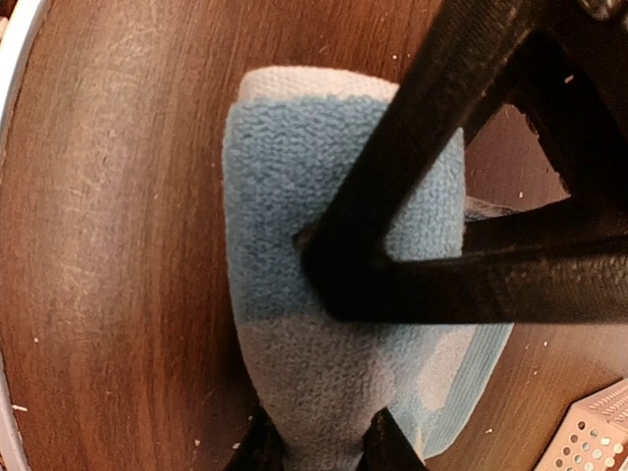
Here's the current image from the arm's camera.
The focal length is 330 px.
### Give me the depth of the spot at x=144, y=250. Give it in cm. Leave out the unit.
8.5

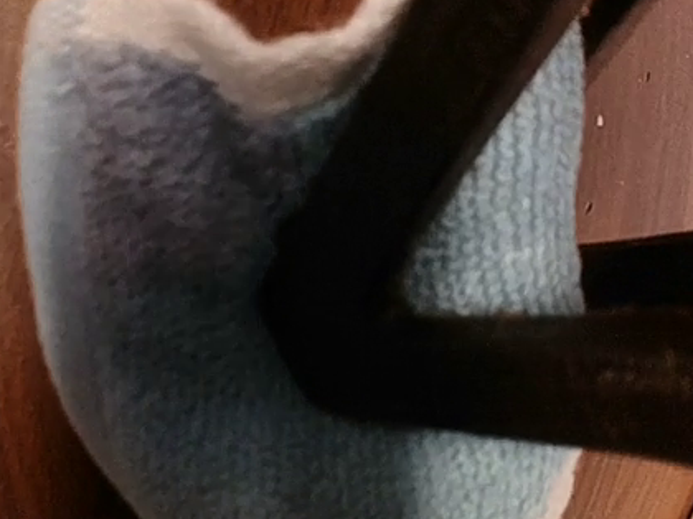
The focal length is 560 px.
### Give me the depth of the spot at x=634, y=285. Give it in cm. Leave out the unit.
6.1

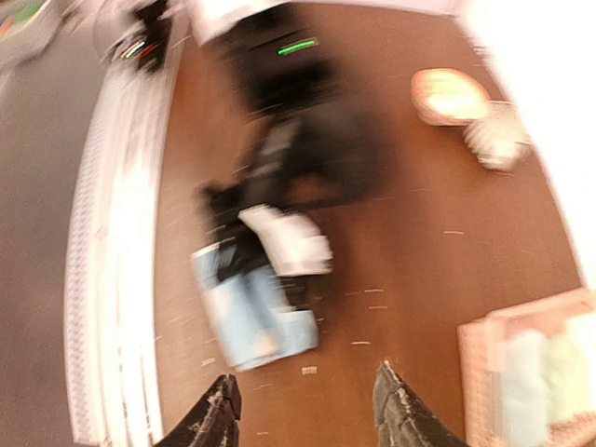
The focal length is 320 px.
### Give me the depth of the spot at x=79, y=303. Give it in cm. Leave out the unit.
33.0

